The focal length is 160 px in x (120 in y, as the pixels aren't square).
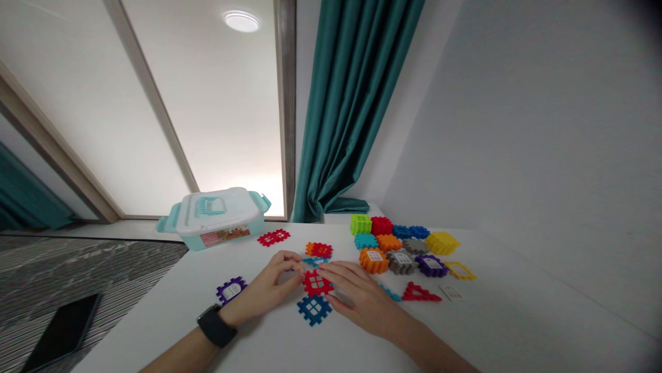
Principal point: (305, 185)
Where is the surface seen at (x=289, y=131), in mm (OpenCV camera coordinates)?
(-93, -416, 937)

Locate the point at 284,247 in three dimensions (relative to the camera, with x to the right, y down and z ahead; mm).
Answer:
(-59, 231, 454)

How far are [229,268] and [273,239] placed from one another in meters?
0.14

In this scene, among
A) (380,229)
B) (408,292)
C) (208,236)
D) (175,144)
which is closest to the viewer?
(408,292)

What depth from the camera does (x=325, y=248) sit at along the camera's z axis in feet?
1.47

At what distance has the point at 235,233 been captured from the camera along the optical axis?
45.8 cm

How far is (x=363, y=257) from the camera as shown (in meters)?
0.38

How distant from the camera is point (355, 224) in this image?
48.5cm

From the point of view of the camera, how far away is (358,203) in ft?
3.82

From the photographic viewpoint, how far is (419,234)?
500 mm

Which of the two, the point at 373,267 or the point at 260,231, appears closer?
the point at 373,267

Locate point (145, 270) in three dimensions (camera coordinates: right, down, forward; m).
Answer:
(-0.558, 0.391, 0.562)

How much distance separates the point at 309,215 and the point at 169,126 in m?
1.20

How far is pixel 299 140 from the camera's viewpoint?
972 millimetres

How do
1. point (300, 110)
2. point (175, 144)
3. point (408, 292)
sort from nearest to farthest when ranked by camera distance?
point (408, 292)
point (300, 110)
point (175, 144)

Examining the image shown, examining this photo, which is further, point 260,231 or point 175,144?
point 175,144

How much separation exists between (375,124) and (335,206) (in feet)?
2.22

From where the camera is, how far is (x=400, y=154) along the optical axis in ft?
3.31

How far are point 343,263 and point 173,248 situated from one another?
716 millimetres

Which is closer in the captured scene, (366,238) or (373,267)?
(373,267)

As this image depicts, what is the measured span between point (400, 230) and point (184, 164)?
141.8cm

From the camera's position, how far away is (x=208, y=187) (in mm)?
1539

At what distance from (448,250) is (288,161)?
2.965 feet
